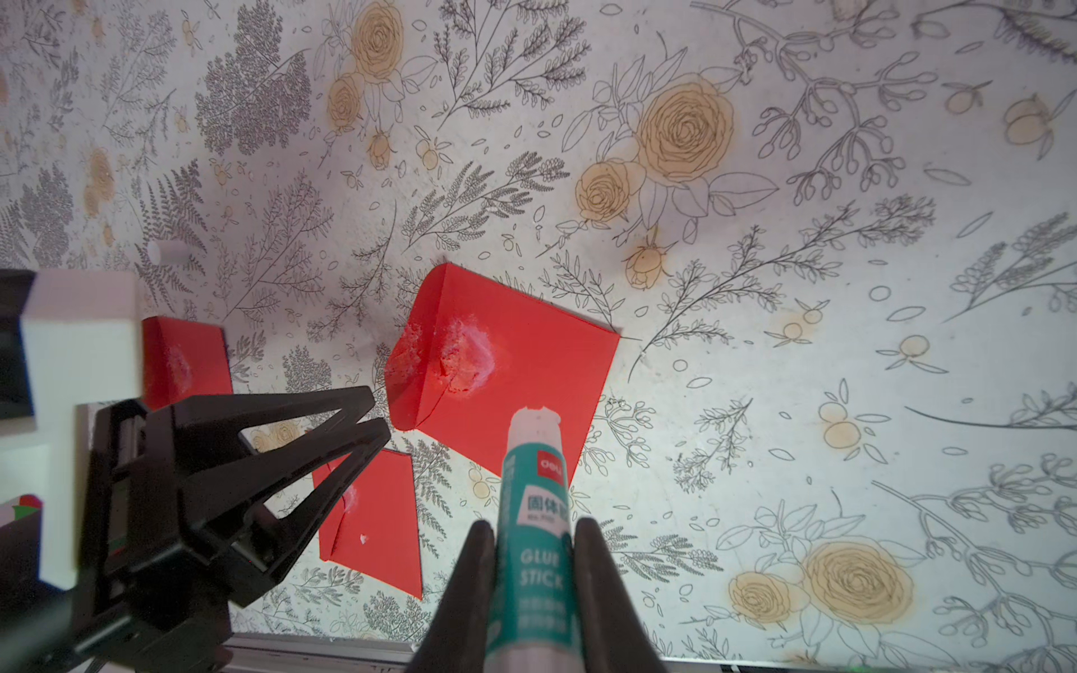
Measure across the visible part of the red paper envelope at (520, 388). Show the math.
Actual size ~ 12.0 cm
Edges: (401, 338), (592, 418)
Size in pixels = sqrt((592 - 401)**2 + (418 - 338)**2) = 207 px
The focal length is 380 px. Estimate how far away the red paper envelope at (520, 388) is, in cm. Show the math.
Depth = focal length * actual size / size in pixels = 380 * 12.0 / 207 = 22.0 cm
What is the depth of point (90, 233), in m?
0.357
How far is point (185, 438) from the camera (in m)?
0.152
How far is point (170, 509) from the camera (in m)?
0.130
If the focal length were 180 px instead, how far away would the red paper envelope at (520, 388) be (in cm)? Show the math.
Depth = focal length * actual size / size in pixels = 180 * 12.0 / 207 = 10.4 cm
